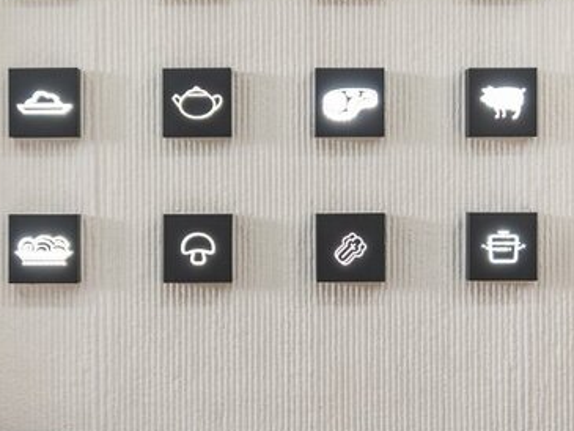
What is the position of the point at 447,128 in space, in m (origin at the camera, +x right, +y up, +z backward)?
(0.53, 0.29, -3.63)

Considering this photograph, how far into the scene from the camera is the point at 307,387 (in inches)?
142

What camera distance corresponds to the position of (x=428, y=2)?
364cm

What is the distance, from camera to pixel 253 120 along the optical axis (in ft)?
11.9

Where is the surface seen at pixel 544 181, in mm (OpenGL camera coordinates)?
(844, 110, -3617)

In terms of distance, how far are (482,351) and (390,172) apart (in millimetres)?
659

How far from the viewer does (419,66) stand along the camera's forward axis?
11.9 feet

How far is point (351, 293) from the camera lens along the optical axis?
3.61 m

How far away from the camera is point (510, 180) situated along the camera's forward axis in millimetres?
3617

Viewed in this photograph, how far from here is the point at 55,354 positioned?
3590 mm

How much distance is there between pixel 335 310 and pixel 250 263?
0.32 meters

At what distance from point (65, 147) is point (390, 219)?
3.57ft

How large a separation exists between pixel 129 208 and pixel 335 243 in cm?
68

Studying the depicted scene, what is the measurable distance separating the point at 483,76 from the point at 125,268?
4.32 feet

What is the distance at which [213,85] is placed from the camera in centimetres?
357

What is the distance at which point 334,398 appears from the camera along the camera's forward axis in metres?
3.60

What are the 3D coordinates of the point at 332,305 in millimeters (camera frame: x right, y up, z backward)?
(149, -296, -3607)

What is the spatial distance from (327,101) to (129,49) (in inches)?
26.3
